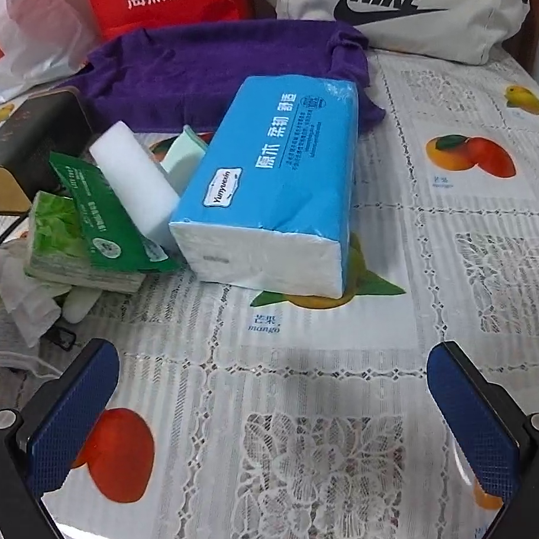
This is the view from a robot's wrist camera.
Please check if the tissue pack at (260,216)'s width goes beyond 0.2 meters. (Y/N) N
what is distance of the tissue pack at (260,216) to the camera
In m, please. Number only. 0.174
Depth estimate for the purple towel at (162,80), please. In m, please. Number only. 0.398
